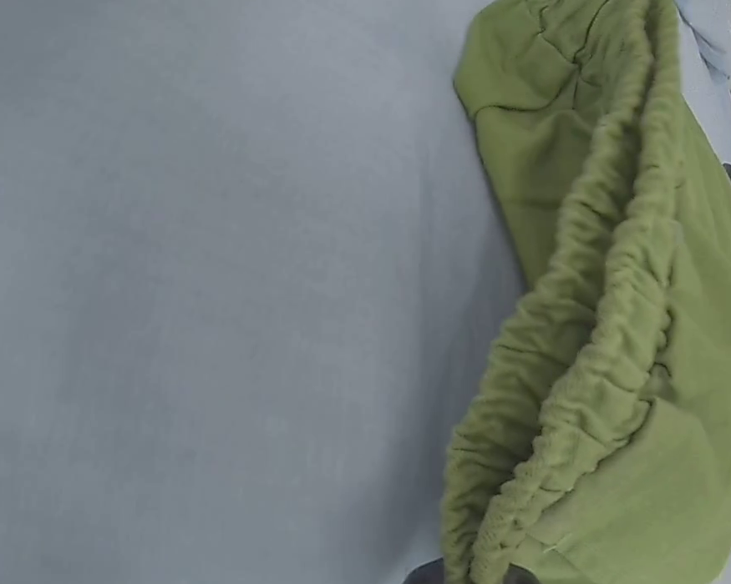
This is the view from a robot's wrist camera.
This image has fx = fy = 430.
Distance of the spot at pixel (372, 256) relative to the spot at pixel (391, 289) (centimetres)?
0.8 centimetres
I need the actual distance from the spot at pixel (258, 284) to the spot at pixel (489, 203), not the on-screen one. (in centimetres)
7.3 centimetres
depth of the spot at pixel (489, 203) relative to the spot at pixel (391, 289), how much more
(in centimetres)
2.5 centimetres
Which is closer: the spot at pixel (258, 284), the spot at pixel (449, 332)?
the spot at pixel (258, 284)
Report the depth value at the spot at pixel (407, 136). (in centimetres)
10.5 centimetres
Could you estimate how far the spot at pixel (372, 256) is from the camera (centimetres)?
9.5 centimetres
